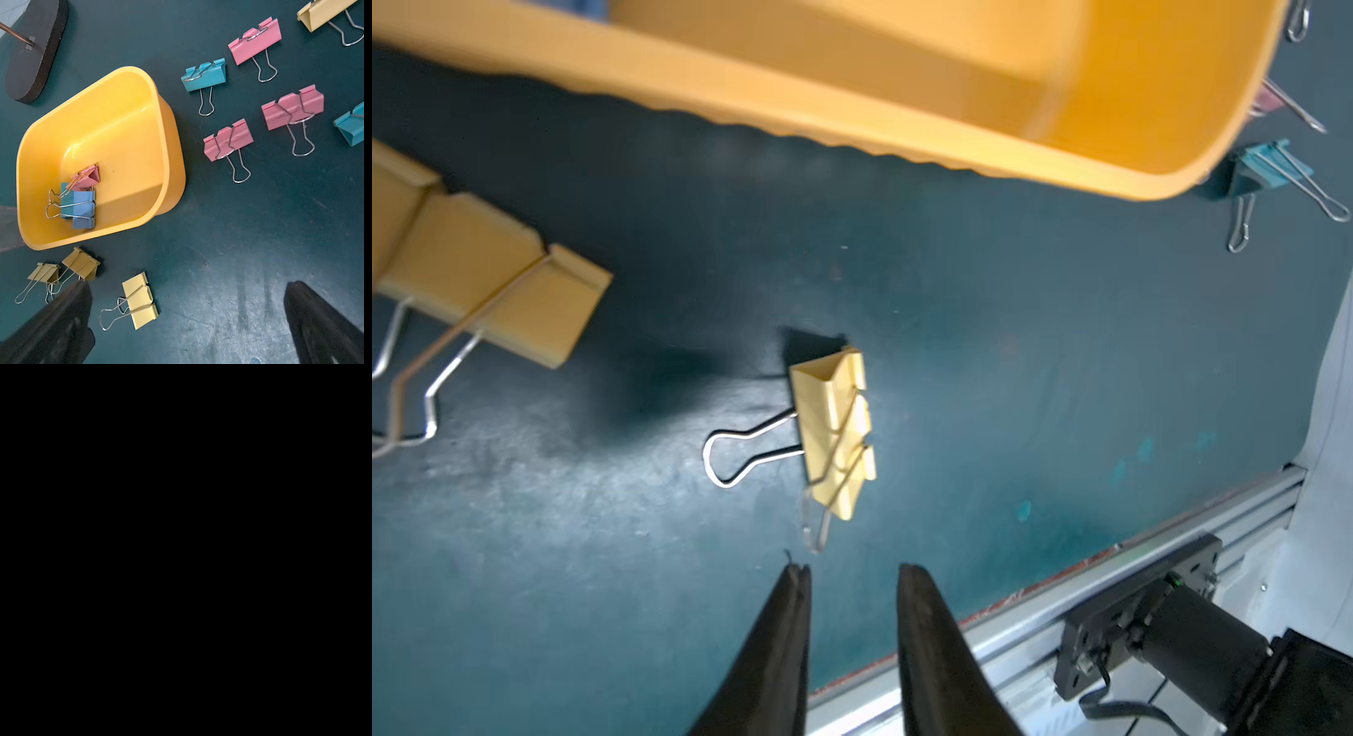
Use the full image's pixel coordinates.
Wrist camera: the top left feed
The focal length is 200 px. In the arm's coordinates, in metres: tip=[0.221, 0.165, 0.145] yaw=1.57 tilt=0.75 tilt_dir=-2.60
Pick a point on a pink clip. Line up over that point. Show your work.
Pink clip: at (88, 178)
Going straight down, the gripper lands at: (239, 249)
Gap right in the picture ≈ -0.209 m
Gap up in the picture ≈ 0.080 m
Picture right, in the arm's axes = (cos(yaw), sin(yaw)) = (cos(1.57), sin(1.57)) = (0.001, 1.000)
Picture up, in the arm's axes = (-sin(yaw), cos(yaw)) = (-1.000, 0.001)
Move = gap right × picture right + gap up × picture up = -0.209 × (0.001, 1.000) + 0.080 × (-1.000, 0.001) = (-0.080, -0.209) m
Goal = tip + move = (0.221, 0.165) + (-0.080, -0.209) = (0.141, -0.044) m
Length of the move = √((-0.080)² + (-0.209)²) = 0.224 m
Lined up before moving (within 0.02 m)? 0.224 ≥ 0.02, so no
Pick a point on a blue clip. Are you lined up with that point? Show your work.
Blue clip: at (82, 208)
Going straight down, the gripper lands at: (239, 249)
Gap right in the picture ≈ -0.220 m
Gap up in the picture ≈ 0.039 m
Picture right, in the arm's axes = (cos(yaw), sin(yaw)) = (cos(1.57), sin(1.57)) = (0.001, 1.000)
Picture up, in the arm's axes = (-sin(yaw), cos(yaw)) = (-1.000, 0.001)
Move = gap right × picture right + gap up × picture up = -0.220 × (0.001, 1.000) + 0.039 × (-1.000, 0.001) = (-0.039, -0.220) m
Goal = tip + move = (0.221, 0.165) + (-0.039, -0.220) = (0.182, -0.055) m
Length of the move = √((-0.039)² + (-0.220)²) = 0.223 m
Lined up (within 0.02 m)? 0.223 ≥ 0.02, so no
